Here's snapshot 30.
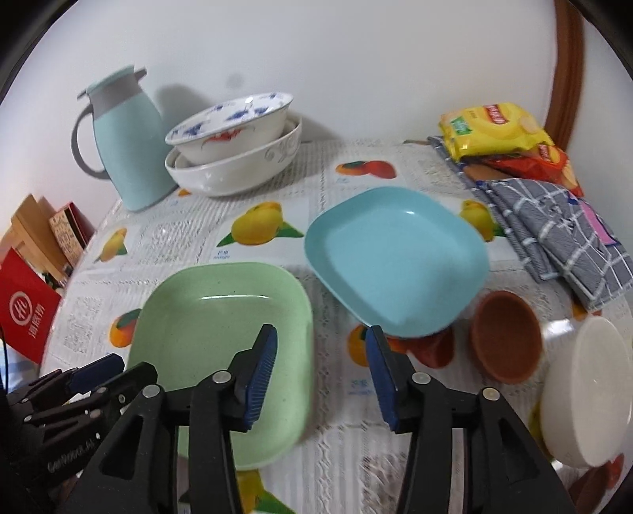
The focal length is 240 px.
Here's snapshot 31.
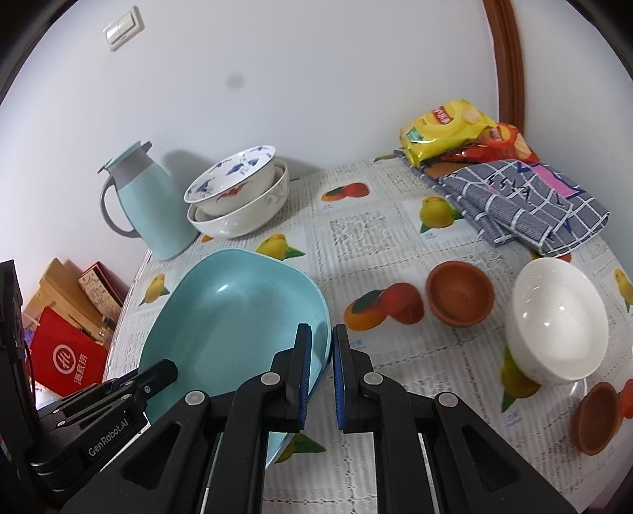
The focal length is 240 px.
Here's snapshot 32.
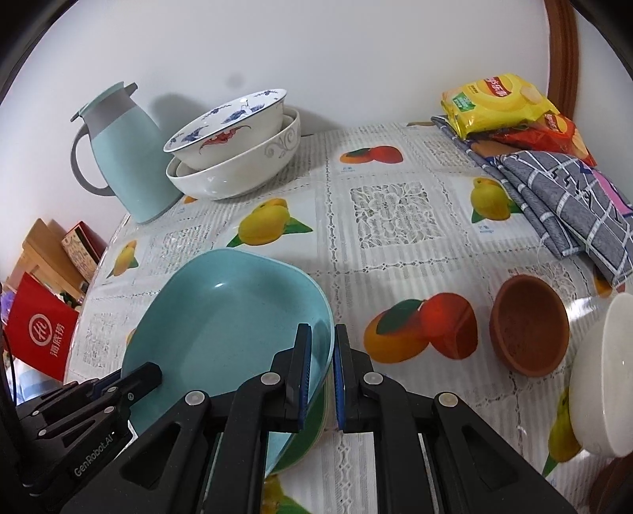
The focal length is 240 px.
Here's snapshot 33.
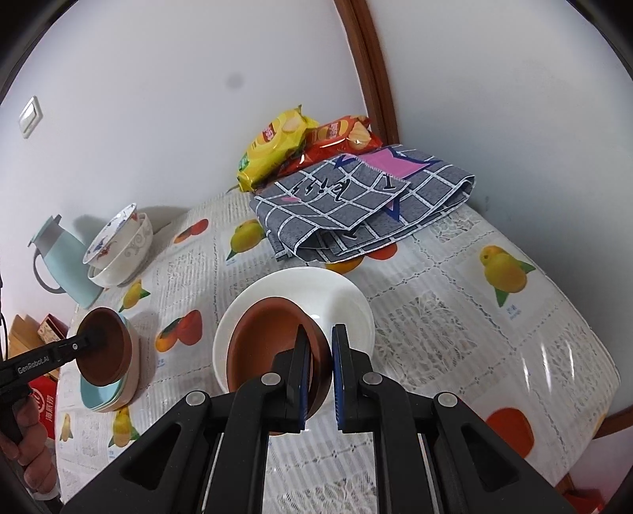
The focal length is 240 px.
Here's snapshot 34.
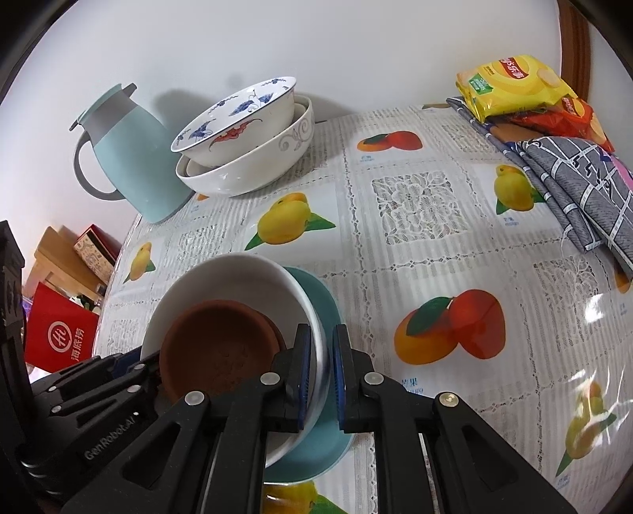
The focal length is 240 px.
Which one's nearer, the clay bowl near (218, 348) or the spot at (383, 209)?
The clay bowl near (218, 348).
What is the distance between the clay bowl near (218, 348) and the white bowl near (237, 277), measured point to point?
About 46 millimetres.
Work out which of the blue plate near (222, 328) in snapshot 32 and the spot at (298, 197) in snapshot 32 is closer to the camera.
The blue plate near (222, 328) in snapshot 32.
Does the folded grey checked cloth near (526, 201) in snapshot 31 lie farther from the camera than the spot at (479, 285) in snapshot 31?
Yes.
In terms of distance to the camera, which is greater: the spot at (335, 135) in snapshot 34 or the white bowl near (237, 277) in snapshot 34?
The spot at (335, 135) in snapshot 34.
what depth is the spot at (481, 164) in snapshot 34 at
About 213 millimetres.
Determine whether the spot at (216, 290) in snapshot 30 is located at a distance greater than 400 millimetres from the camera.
No.
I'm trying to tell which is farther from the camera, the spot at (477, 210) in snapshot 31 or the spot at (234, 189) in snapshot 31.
The spot at (234, 189) in snapshot 31.
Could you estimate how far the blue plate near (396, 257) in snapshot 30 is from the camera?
About 211 millimetres.
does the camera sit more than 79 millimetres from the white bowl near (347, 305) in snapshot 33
Yes.
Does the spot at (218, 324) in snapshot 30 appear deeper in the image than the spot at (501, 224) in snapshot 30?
No.
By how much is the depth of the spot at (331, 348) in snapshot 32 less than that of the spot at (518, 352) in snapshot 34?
20 millimetres.
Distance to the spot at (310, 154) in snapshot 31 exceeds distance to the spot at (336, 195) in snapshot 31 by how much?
About 68 millimetres.
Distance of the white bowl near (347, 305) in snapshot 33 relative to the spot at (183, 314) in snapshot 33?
About 233 millimetres.
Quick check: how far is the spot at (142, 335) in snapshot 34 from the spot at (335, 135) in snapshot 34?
About 370 millimetres.
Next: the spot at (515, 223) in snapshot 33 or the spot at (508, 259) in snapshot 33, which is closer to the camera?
The spot at (508, 259) in snapshot 33.
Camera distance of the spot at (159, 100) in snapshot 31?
About 326 millimetres.
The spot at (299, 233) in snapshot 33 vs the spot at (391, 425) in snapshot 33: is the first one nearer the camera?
No.
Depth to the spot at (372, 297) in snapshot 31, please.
About 260 millimetres.
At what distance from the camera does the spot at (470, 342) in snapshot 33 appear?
About 170 millimetres.
